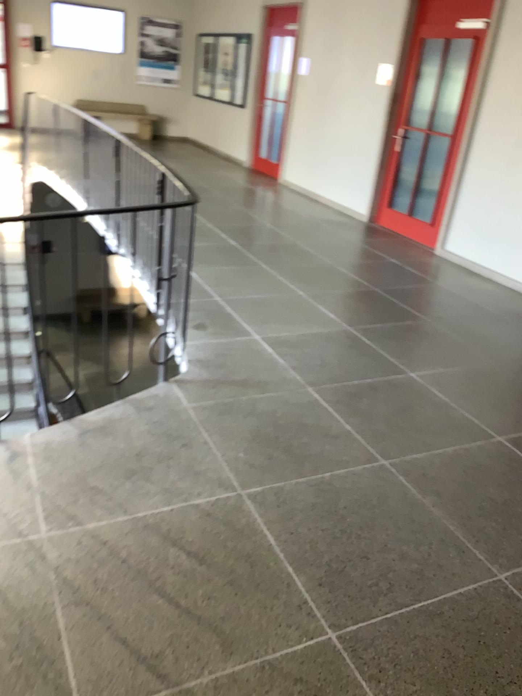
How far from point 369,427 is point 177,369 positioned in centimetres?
106

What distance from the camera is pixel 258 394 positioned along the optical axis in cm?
302

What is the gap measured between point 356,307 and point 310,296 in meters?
0.36

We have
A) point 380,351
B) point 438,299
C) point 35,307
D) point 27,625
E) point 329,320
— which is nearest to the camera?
point 27,625

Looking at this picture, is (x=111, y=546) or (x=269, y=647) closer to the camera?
(x=269, y=647)

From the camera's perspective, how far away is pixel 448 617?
1.85 meters

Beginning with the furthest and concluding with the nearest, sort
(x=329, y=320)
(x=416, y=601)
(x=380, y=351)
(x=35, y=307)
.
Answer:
(x=329, y=320), (x=380, y=351), (x=35, y=307), (x=416, y=601)

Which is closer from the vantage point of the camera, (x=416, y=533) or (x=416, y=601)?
(x=416, y=601)

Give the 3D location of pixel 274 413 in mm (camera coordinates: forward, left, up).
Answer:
(2859, -61, -328)

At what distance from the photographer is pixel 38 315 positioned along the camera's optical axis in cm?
234

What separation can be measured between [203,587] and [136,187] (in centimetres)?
321

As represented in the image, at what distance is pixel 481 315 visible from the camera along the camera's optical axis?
4.47 metres

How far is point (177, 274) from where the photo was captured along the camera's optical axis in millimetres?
3035

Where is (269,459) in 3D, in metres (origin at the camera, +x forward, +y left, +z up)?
(2.51, -0.03, -0.49)

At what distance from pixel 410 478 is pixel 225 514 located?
0.84 m

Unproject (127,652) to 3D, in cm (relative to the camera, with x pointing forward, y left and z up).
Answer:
(161, 37, -84)

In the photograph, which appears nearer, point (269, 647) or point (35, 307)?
point (269, 647)

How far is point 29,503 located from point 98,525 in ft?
0.90

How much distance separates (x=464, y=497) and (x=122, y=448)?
144 centimetres

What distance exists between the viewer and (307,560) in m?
2.00

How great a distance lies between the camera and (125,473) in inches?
91.3

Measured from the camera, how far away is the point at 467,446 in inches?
109

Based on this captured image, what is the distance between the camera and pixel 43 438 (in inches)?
96.8
